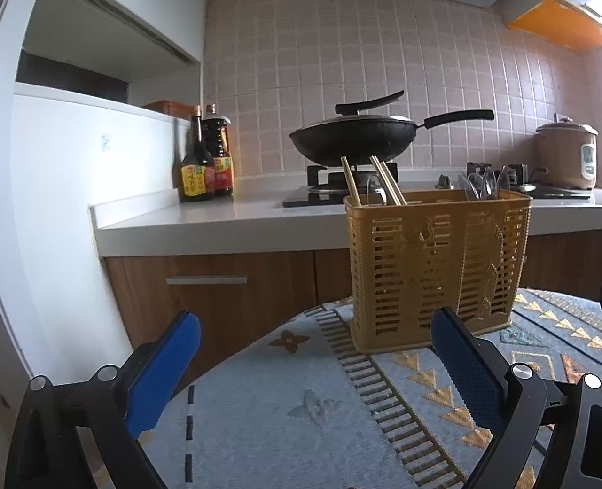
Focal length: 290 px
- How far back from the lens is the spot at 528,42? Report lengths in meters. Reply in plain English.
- It's 0.721 m away.
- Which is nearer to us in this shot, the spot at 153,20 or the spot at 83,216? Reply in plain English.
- Closer: the spot at 83,216
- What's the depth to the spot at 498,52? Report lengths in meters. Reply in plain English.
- Depth: 0.768 m.
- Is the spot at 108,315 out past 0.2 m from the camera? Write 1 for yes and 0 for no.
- 1
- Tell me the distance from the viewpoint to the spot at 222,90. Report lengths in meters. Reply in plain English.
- It's 0.908 m away.
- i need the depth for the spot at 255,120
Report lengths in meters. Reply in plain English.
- It's about 0.933 m away.
